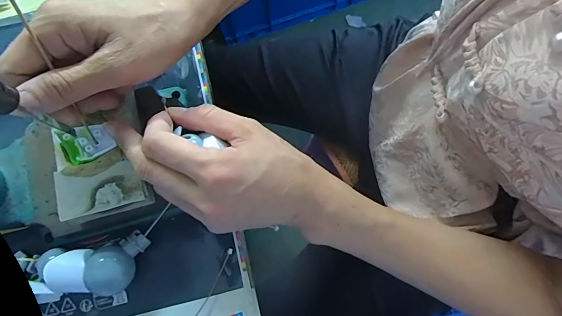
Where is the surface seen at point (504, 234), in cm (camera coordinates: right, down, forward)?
(21.9, 7.5, 34.5)

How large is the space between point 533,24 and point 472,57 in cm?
3.9

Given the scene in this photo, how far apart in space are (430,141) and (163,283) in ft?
0.921

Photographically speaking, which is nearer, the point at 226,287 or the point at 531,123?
the point at 531,123

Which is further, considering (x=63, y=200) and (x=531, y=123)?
(x=63, y=200)

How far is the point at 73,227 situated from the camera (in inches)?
10.56

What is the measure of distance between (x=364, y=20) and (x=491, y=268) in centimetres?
106.5

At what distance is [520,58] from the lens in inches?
7.63

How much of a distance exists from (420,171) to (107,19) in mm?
318

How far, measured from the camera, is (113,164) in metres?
0.255

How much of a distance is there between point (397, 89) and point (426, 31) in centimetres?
7.5

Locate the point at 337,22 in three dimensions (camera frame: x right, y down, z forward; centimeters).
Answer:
(18.9, -45.7, 118.0)

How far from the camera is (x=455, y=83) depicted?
25.8 cm

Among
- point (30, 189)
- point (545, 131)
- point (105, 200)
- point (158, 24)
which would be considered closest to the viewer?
point (545, 131)

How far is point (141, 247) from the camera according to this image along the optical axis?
0.276m

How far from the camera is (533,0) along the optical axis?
0.622 feet

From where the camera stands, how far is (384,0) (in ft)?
3.844

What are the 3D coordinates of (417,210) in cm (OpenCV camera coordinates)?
(15.0, 5.8, 38.8)

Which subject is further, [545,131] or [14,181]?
[14,181]

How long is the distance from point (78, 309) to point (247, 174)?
7.62 inches

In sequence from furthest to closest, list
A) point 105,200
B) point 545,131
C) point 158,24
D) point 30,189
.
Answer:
1. point 30,189
2. point 105,200
3. point 158,24
4. point 545,131

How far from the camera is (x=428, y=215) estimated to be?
0.384 meters

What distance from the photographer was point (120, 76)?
0.221m
